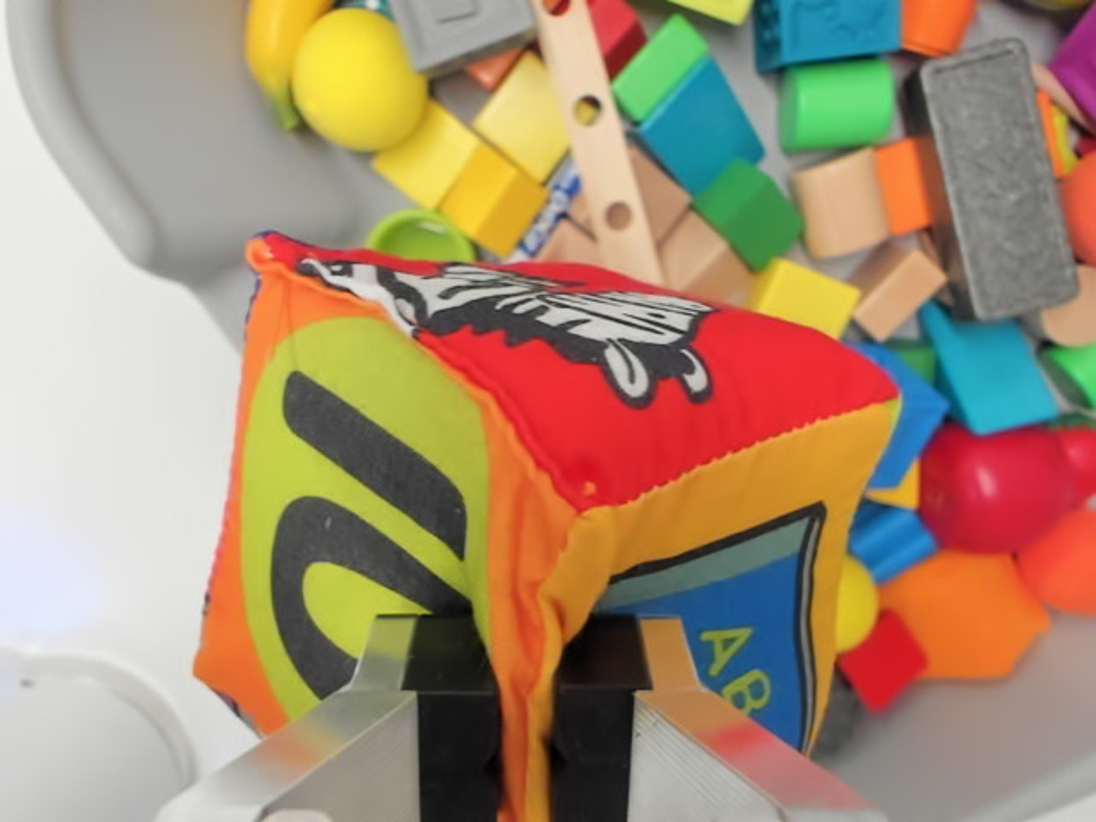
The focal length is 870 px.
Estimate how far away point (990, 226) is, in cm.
42.3
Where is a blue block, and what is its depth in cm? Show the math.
Location: (697, 129)
Edge pixels: (668, 169), (738, 103)
Apparent span = sqrt((738 - 668)^2 + (169 - 103)^2) = 96 px
Actual span: about 4.6 cm
Depth = focal length * actual span / apparent span = 870 * 4.6 / 96 = 41.7 cm
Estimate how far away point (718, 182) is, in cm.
44.8
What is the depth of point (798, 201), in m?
0.451
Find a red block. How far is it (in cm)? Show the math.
Location: (887, 660)
Edge pixels: (855, 689), (910, 634)
Apparent span = sqrt((910 - 855)^2 + (689 - 634)^2) = 78 px
Actual span: about 4.7 cm
Depth = focal length * actual span / apparent span = 870 * 4.7 / 78 = 52.4 cm
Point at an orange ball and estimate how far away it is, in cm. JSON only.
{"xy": [1055, 564], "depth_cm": 49.3}
